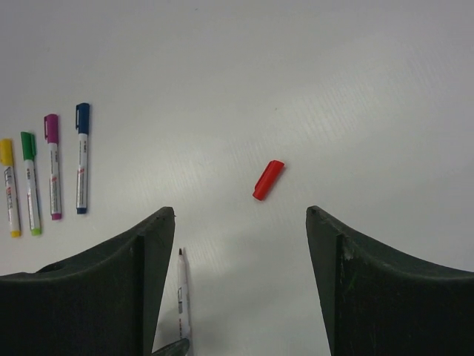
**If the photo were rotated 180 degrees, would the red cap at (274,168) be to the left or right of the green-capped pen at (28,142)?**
left

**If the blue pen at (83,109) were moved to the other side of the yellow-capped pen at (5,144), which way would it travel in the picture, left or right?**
left

